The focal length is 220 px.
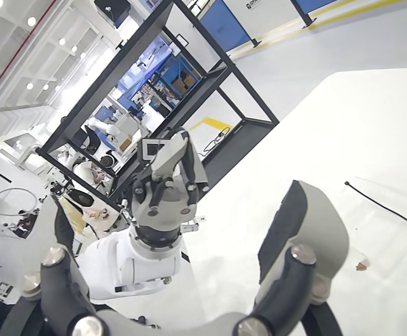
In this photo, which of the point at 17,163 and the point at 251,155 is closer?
the point at 251,155

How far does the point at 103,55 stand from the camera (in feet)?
14.23

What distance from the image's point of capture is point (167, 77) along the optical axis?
2676 millimetres

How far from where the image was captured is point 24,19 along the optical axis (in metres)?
3.05

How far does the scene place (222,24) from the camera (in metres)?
3.46

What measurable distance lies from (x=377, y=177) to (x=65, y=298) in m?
0.41

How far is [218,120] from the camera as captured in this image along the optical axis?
2.49 metres

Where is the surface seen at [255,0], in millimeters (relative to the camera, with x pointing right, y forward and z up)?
(743, 3100, 2365)

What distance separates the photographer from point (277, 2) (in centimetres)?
294.0

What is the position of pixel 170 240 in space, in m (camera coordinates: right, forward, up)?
(-0.043, 0.291, -0.093)

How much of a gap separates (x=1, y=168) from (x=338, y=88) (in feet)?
15.60

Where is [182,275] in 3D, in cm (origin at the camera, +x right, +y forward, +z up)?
(-13.0, 132.6, -63.2)

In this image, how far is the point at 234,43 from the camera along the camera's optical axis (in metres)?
3.65

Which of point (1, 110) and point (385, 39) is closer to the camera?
point (385, 39)

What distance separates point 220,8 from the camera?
3.33m

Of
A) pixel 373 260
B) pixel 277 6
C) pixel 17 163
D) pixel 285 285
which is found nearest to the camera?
pixel 285 285

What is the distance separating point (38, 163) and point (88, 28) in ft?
9.10

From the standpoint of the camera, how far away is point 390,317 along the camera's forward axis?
23.7cm

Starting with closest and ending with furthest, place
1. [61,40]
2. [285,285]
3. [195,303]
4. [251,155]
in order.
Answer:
[285,285] → [251,155] → [195,303] → [61,40]

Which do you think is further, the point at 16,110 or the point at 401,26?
the point at 16,110

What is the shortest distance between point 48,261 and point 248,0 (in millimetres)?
4003

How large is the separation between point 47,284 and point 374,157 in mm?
449

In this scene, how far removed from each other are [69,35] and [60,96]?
123.8 centimetres
